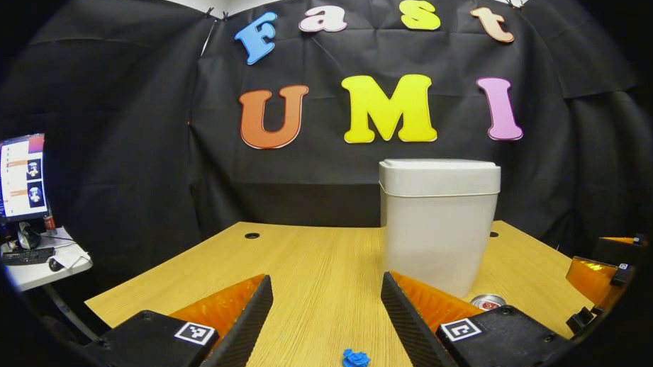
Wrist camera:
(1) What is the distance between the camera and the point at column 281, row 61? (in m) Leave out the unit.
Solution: 0.794
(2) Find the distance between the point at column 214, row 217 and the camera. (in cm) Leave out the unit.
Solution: 85.5
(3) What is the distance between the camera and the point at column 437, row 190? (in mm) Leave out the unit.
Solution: 271
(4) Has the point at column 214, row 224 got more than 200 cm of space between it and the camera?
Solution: No
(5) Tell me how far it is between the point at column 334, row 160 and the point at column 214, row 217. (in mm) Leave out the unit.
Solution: 562
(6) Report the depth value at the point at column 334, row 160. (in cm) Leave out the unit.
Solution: 77.0
